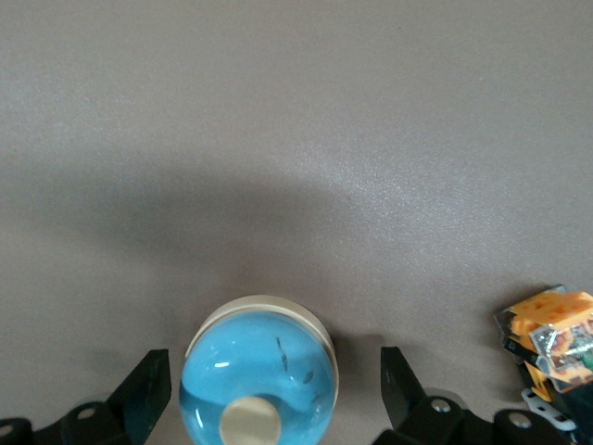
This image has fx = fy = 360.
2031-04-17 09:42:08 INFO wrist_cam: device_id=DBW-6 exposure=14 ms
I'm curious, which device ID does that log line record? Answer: DBW-6
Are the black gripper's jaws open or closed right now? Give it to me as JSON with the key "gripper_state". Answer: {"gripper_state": "open"}
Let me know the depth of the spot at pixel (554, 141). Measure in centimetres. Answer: around 14.7 cm
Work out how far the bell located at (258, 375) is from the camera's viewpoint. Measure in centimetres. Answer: around 11.9 cm
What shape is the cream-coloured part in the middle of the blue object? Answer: It is round, like a small disc.
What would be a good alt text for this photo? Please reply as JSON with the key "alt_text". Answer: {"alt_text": "A shiny blue dome with a cream rim and cream centre sits between two black gripper fingers on a plain grey surface, with an orange item at the right edge."}
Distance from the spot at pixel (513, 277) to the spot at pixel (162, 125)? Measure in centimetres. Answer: around 16.1 cm
